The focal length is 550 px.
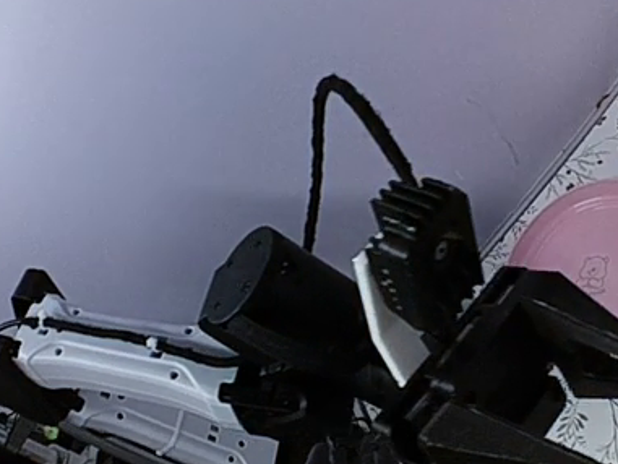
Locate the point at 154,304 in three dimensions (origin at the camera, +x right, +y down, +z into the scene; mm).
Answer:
(-194, 92, 679)

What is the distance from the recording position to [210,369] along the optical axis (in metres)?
0.35

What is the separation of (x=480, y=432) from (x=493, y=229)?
58.1cm

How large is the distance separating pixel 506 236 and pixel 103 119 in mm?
489

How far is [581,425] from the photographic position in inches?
16.90

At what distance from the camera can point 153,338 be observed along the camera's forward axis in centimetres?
36.9

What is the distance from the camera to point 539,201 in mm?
627

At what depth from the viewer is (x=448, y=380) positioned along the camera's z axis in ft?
0.67

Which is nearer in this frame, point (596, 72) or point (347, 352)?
point (347, 352)

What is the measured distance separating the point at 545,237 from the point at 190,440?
0.42 meters

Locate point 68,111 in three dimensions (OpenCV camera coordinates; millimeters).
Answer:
(-266, -128, 561)

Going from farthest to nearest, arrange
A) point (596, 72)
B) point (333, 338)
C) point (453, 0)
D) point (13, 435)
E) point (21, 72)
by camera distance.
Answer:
point (13, 435), point (596, 72), point (453, 0), point (21, 72), point (333, 338)

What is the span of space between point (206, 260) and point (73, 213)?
6.71 inches

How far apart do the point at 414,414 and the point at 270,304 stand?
3.36 inches

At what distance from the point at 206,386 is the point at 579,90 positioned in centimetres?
61.5

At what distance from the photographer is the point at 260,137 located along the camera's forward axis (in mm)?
619

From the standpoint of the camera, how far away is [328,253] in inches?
27.32

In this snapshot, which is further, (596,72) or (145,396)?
(596,72)

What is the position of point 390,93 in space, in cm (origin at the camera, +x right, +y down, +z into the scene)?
(9.4, -16.1, 62.6)

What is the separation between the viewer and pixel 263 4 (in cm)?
55.6

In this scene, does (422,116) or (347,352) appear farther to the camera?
(422,116)

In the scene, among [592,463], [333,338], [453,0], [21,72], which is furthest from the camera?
[453,0]

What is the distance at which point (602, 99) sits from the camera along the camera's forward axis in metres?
0.66
